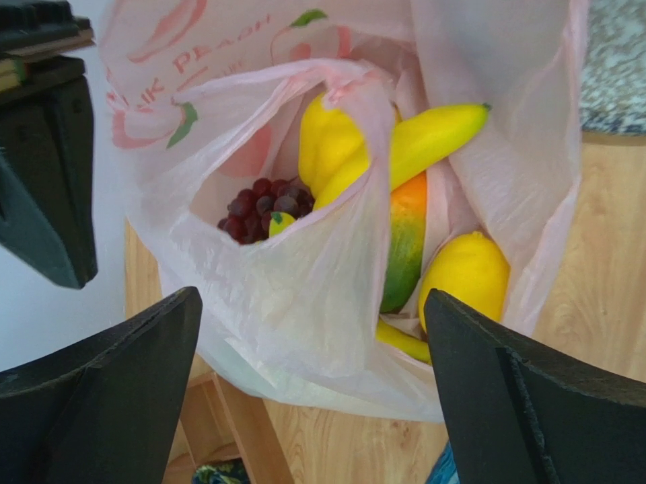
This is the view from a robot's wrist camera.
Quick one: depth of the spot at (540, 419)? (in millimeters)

Roughly 75 millimeters.

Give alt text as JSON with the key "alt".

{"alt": "An open pinkish plastic bag of assorted fruit, seen past dark gripper fingers"}

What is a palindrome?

A palindrome is a word or phrase that reads the same forwards and backwards.

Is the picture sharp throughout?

No, the image is a little soft, though the main objects are still clear.

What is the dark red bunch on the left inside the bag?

It is a bunch of grapes.

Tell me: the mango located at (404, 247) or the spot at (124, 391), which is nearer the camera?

The spot at (124, 391) is the nearer one.

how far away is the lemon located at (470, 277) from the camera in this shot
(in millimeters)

The lemon located at (470, 277) sits about 287 millimeters away.

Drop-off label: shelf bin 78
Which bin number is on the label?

Bin 78.

